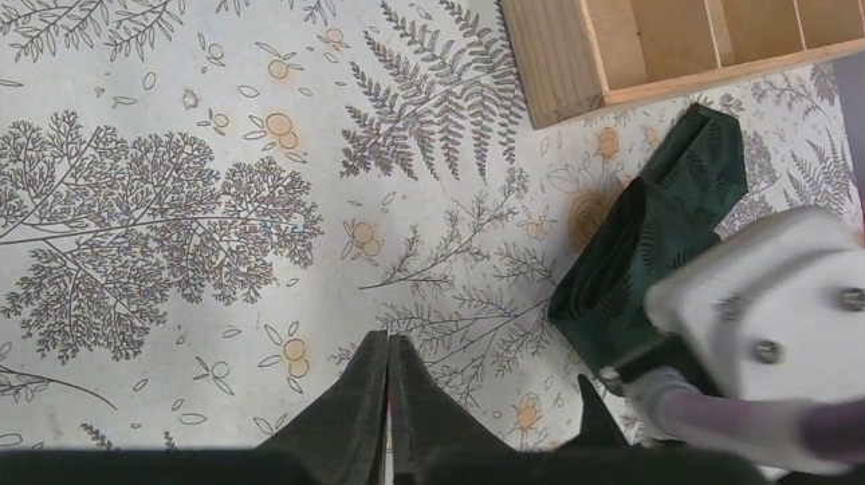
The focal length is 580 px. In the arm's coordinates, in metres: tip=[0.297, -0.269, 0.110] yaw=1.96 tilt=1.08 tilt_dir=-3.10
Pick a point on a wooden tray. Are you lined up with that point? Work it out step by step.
Wooden tray: at (647, 22)
Where the gripper would land if lowered straight down: (261, 340)
Gap right in the image ≈ 0.239 m
Gap up in the image ≈ 0.200 m
Image right, in the arm's axes = (cos(yaw), sin(yaw)) = (cos(1.96), sin(1.96)) = (-0.379, 0.925)
Image up, in the arm's axes = (-sin(yaw), cos(yaw)) = (-0.925, -0.379)
Move = gap right * image right + gap up * image up = 0.239 * (-0.379, 0.925) + 0.200 * (-0.925, -0.379) = (-0.276, 0.145) m
Goal = tip + move = (0.297, -0.269) + (-0.276, 0.145) = (0.021, -0.124) m
Distance to move = sqrt((-0.276)^2 + 0.145^2) = 0.312 m
Lined up (within 0.02 m)? 0.312 >= 0.02, so no
